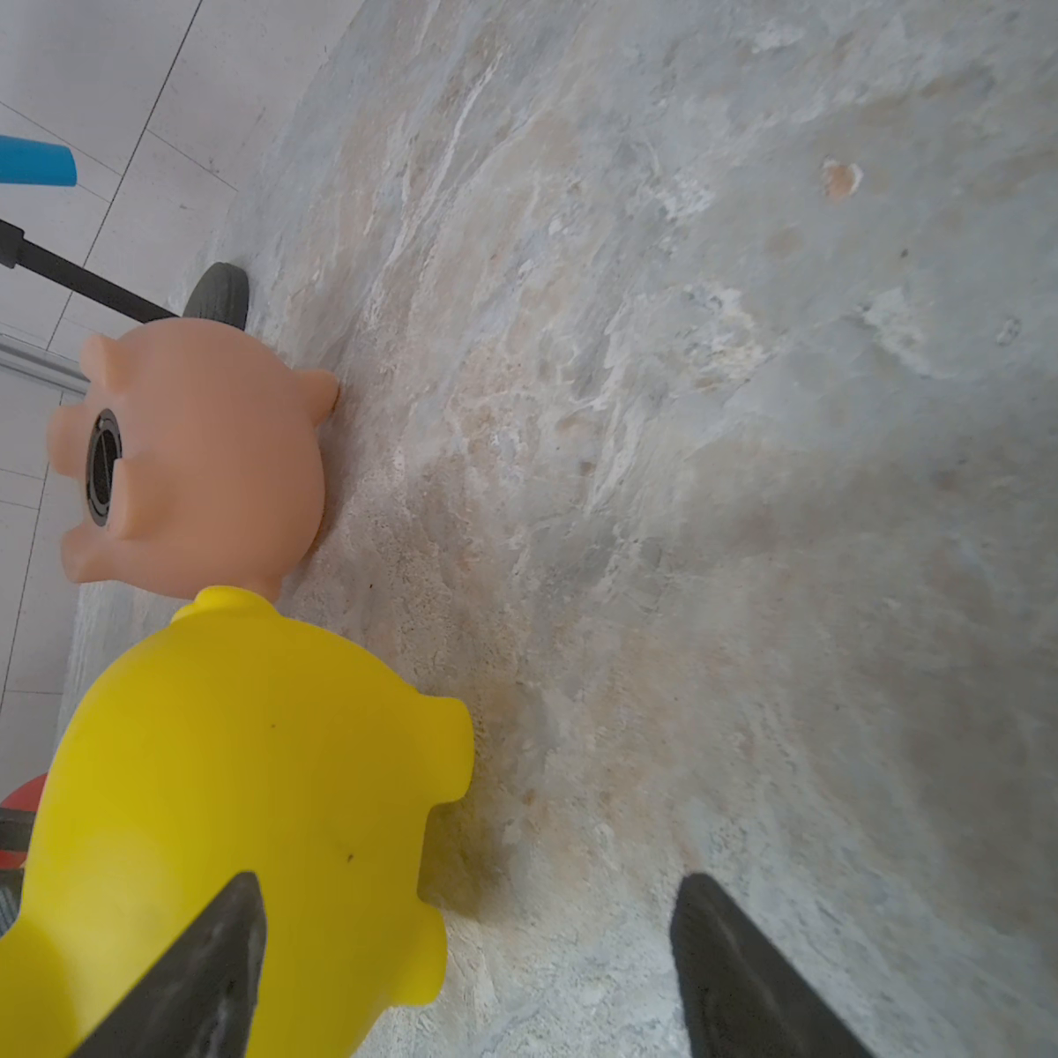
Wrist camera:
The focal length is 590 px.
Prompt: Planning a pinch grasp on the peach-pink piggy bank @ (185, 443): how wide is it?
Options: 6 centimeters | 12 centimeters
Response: 12 centimeters

